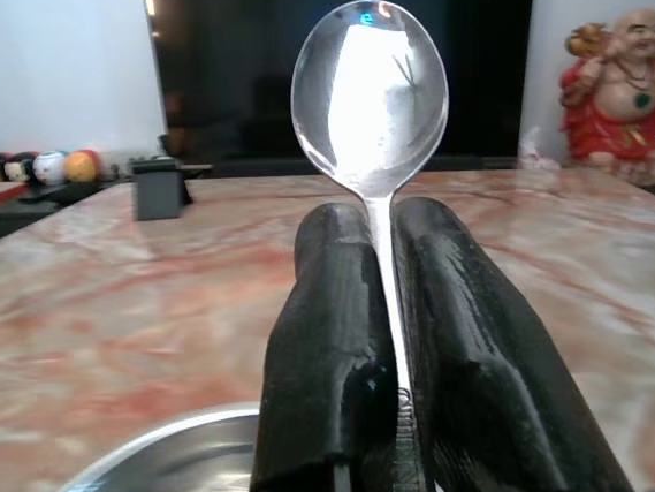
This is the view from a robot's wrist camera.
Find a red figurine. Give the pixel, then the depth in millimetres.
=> (622, 95), 1260 millimetres
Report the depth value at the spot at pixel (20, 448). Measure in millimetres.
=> 269 millimetres
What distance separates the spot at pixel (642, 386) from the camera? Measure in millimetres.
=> 286 millimetres
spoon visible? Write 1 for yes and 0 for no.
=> 1
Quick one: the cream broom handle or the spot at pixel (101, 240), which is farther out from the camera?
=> The camera can't see the cream broom handle from here.
